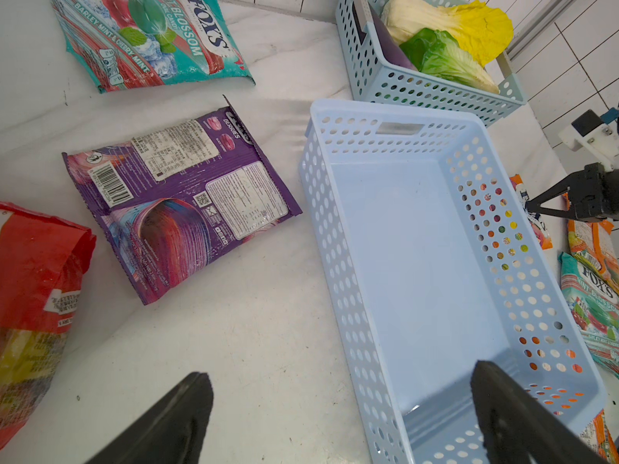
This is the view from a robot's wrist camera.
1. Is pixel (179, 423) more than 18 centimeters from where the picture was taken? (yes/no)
No
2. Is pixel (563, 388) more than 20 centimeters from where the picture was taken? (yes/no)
Yes
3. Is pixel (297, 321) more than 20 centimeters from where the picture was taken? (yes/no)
Yes
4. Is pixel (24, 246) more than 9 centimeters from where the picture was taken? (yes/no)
Yes
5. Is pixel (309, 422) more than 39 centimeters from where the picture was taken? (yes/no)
No
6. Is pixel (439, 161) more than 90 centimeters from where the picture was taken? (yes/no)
No
